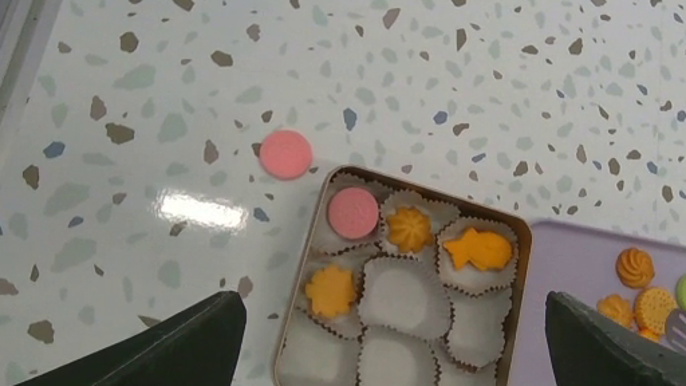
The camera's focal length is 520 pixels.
The orange flower cookie at <331, 288>: left or right of the hand? Answer: left
Along the approach direction, how far must the gripper still advance to reach the pink disc? Report lengths in centimetres. Answer: 21.9 cm
Estimate the distance from the fingertips to the orange ridged round. Report lengths in centimetres. Answer: 31.2 cm
fingertips to the square bronze tin box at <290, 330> under 10 cm? Answer: no
In this wrist-cam shot, is the pink disc on the left or the right side of the fingers? Answer: left
What's the distance from my viewpoint to the orange flower cookie at <331, 288>? Report lengths in centimetres. Answer: 43.3 cm
Right or left: which way to slide the gripper toward the lone pink cookie at <287, 153>? Answer: left
